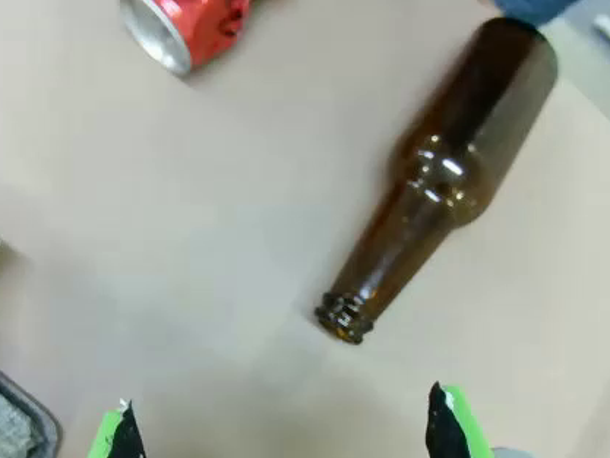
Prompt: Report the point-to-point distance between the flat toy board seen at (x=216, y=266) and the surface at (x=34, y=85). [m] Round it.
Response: No flat toy board in view.

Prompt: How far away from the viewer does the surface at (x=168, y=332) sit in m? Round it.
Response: 0.24 meters.

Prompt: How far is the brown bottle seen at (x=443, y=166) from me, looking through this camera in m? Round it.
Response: 0.23 meters.

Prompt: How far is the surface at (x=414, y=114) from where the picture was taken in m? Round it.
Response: 0.29 meters.

